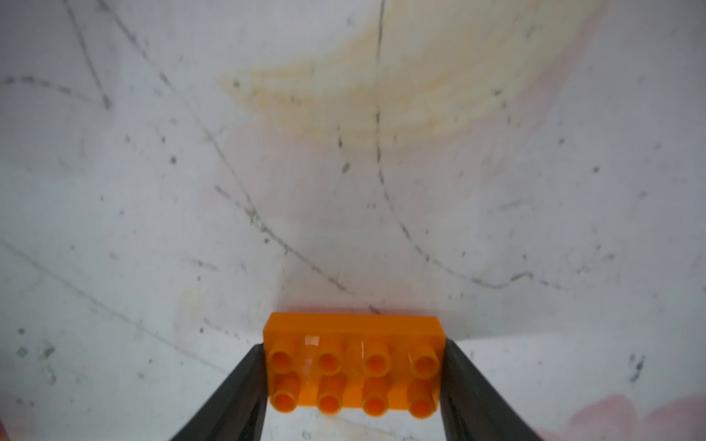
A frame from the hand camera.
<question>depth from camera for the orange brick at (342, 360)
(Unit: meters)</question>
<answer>~0.083 meters.</answer>
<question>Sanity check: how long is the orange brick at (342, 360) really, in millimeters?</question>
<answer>~59 millimeters.</answer>
